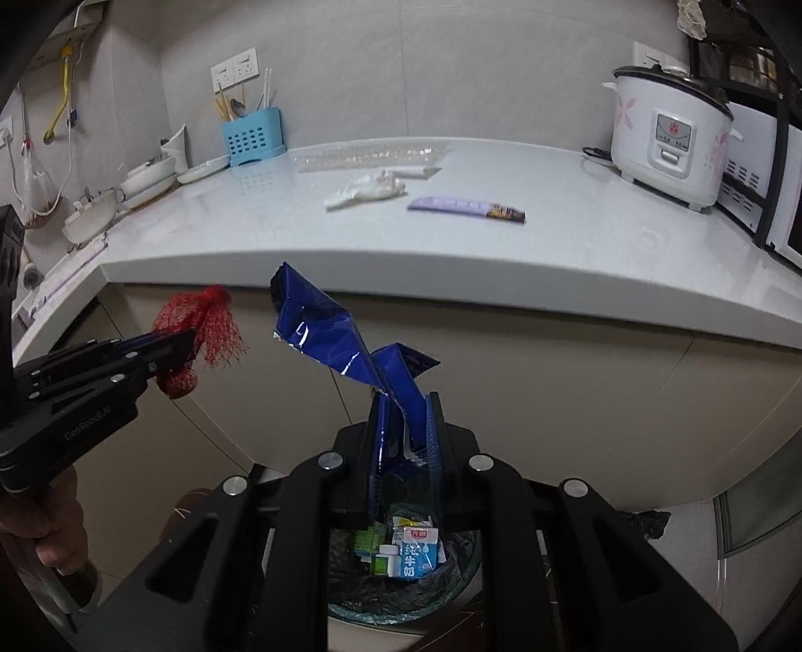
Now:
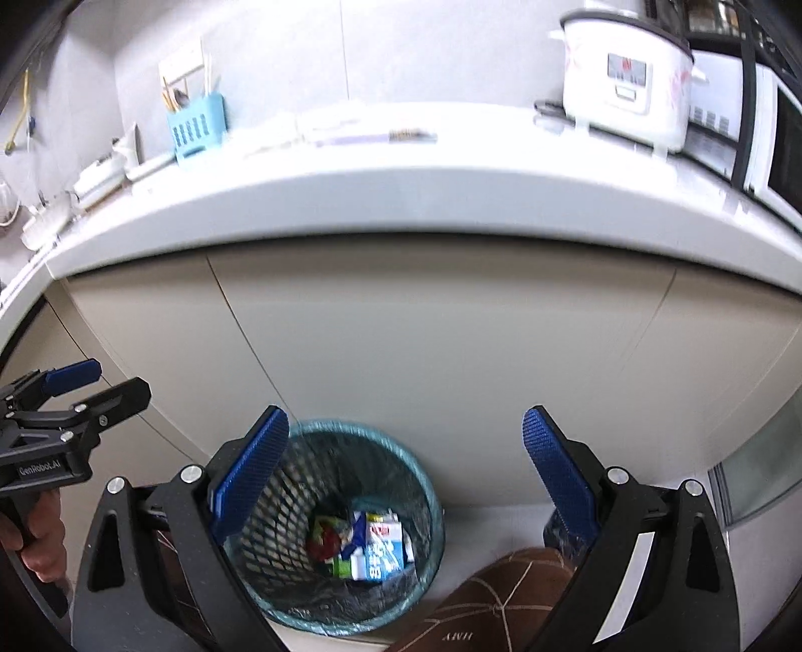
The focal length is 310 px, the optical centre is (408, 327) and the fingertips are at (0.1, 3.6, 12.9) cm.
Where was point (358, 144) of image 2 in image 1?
[452, 216]
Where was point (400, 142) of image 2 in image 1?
[495, 220]
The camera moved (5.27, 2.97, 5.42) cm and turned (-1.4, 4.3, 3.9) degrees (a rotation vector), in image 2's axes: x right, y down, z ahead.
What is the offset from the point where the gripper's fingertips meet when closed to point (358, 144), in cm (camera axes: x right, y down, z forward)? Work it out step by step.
In image 1: (452, 216)
Lens distortion: too large to triangulate
Depth ~ 18.9 cm
Right of the camera ~ -3.5 cm
Down from the camera ~ -12.8 cm
Offset = (right, down, depth) - fingertips = (-3.5, -12.8, 18.9) - (0.1, 3.6, 12.9) = (-3.6, -16.4, 6.0) cm
Between the fingers? no
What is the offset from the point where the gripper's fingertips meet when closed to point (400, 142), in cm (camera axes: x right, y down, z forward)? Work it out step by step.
In image 1: (495, 220)
Lens distortion: too large to triangulate
Depth ~ 18.3 cm
Right of the camera ~ -0.6 cm
Down from the camera ~ -12.5 cm
Offset = (right, down, depth) - fingertips = (-0.6, -12.5, 18.3) - (0.1, 3.6, 12.9) = (-0.7, -16.1, 5.4) cm
Between the fingers? no
